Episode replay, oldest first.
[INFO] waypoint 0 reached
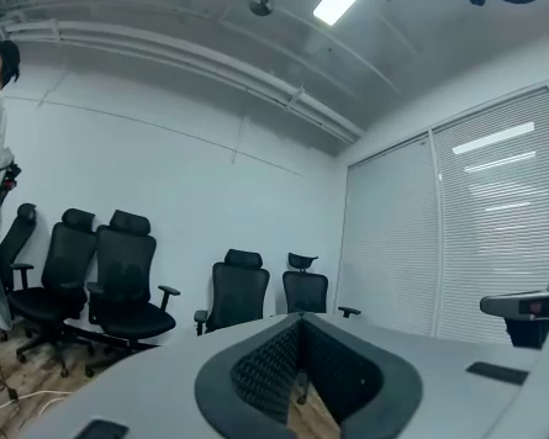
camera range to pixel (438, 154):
1.15 metres
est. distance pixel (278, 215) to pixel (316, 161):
0.94 metres
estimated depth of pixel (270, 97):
1.78 metres
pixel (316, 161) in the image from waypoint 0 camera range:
2.37 metres
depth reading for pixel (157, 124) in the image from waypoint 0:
1.64 metres
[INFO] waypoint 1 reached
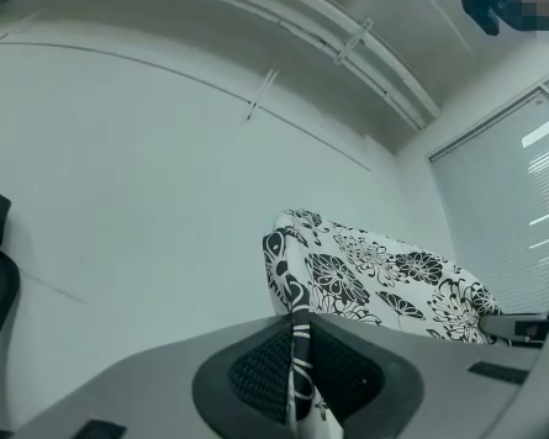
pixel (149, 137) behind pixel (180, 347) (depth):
0.36 metres
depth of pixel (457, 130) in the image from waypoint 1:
0.56 metres
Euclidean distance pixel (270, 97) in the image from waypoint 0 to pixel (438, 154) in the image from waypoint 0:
1.69 metres
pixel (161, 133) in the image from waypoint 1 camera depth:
0.44 metres
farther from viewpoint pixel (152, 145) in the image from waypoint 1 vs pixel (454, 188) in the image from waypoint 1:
pixel (454, 188) in the image from waypoint 1
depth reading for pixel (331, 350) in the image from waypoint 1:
0.07 metres
